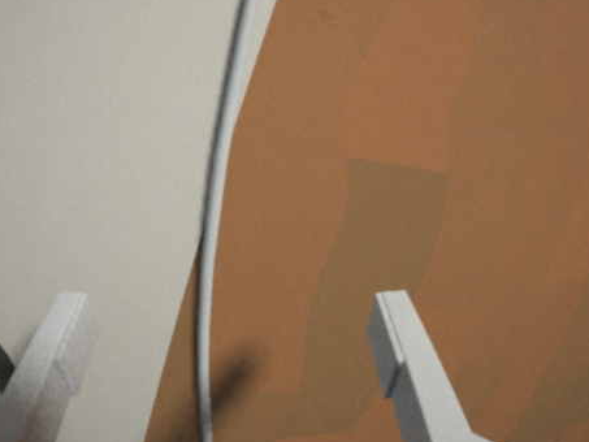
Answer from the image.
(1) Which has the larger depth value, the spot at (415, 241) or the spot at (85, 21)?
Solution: spot at (415, 241)
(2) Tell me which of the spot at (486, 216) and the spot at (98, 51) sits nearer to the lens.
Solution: spot at (98, 51)
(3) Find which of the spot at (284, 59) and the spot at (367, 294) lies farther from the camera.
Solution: spot at (367, 294)
